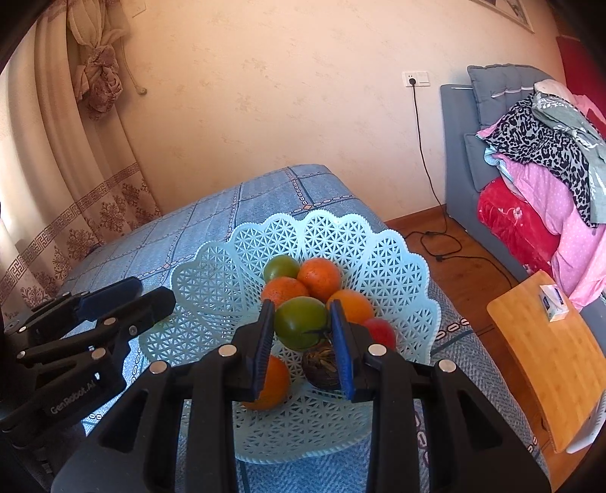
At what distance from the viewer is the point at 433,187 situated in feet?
4.21

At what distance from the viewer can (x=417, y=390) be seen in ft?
0.21

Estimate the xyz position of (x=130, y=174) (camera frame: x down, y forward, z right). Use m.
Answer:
(-0.383, 0.915, -0.873)

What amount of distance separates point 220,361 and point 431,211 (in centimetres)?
161.1

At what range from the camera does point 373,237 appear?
195mm

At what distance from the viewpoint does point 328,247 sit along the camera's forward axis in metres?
0.23

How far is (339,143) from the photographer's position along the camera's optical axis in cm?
108.8

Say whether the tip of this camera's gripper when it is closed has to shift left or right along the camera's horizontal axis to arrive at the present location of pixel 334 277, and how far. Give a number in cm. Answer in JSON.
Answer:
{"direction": "right", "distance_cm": 2.7}

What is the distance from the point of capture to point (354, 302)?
0.16 m

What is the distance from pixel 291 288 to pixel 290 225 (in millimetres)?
82

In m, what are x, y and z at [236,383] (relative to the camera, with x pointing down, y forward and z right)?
(0.045, 0.066, -0.021)

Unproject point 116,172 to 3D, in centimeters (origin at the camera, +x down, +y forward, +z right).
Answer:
(-39.0, 86.9, -94.2)

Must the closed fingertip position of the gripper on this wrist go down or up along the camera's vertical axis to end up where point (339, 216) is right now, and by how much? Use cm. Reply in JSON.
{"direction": "up", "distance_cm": 8.1}

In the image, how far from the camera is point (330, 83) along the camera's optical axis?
0.91 m

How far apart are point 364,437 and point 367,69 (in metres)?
1.29

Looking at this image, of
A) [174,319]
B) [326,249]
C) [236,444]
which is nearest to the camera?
[236,444]

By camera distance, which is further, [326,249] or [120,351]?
[326,249]

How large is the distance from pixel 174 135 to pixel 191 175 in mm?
241

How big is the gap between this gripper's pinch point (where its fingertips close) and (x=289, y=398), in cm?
6.8

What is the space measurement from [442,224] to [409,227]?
9.56 inches

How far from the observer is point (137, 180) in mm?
951

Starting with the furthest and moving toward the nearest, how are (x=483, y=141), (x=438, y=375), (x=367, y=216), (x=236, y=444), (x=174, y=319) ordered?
(x=483, y=141)
(x=367, y=216)
(x=174, y=319)
(x=236, y=444)
(x=438, y=375)

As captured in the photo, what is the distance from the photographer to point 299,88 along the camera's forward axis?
910mm

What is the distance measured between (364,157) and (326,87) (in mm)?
426

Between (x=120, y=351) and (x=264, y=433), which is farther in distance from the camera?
(x=264, y=433)

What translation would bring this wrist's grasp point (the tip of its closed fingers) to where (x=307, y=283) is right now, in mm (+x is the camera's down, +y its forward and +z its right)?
(-8, 62, 4)

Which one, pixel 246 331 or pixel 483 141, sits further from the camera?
pixel 483 141
